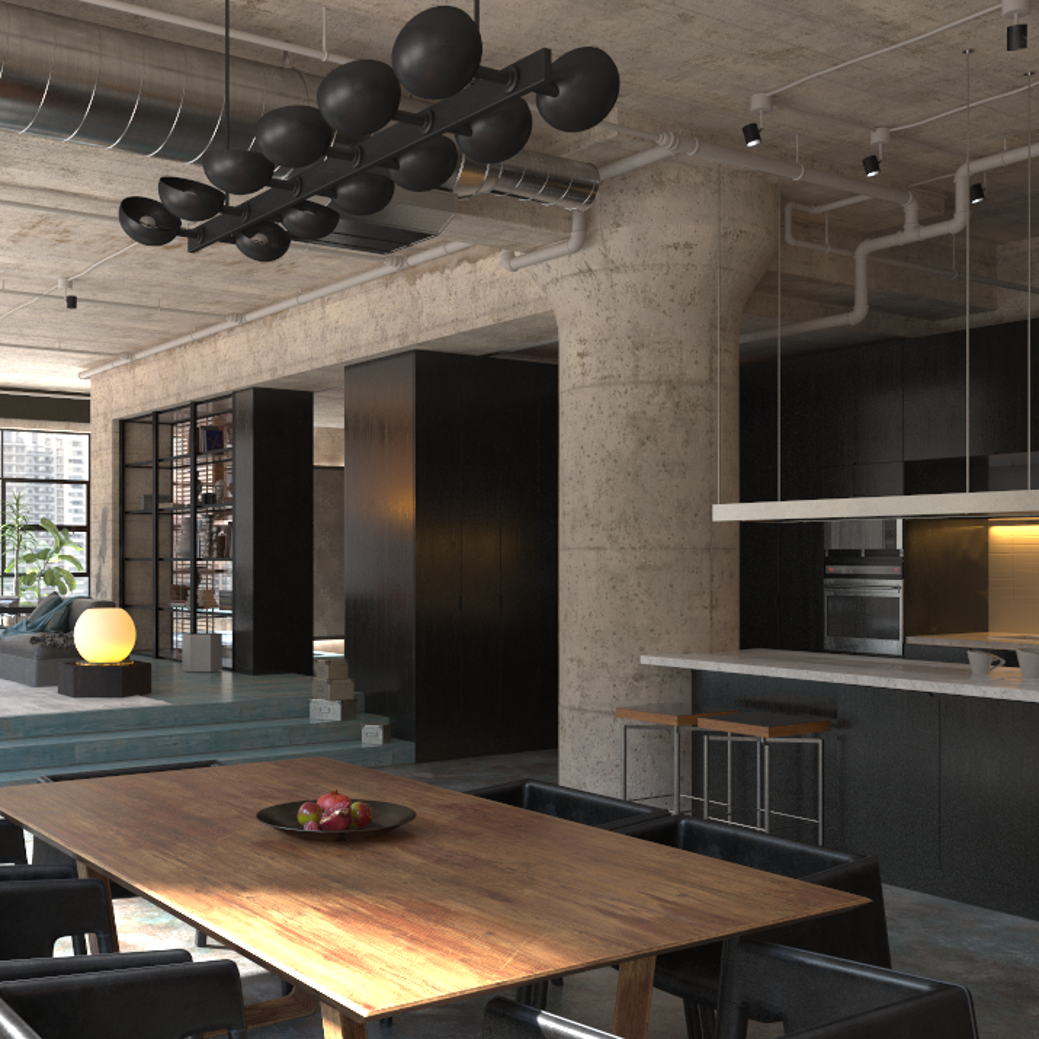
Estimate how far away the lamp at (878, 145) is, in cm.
690.2
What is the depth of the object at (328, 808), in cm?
351.0
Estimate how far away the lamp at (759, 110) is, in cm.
639.2
